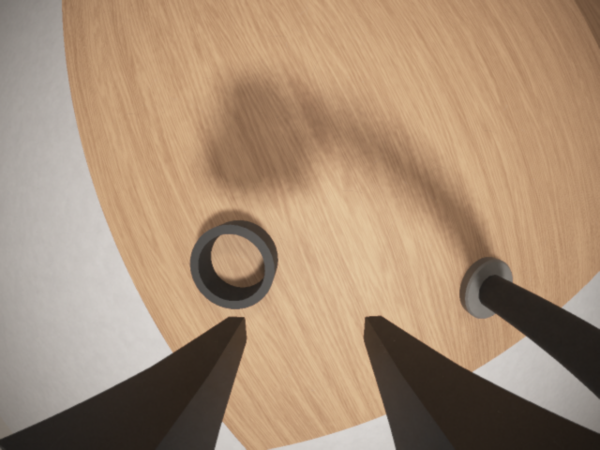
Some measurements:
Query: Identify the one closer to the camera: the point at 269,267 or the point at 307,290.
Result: the point at 269,267
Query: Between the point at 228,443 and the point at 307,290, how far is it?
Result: around 1647 mm
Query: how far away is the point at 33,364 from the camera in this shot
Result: around 1314 mm
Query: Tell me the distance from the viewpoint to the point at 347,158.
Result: around 330 mm
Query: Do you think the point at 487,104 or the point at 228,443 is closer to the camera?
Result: the point at 487,104
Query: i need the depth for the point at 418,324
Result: around 355 mm
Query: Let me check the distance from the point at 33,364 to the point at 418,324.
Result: around 2628 mm
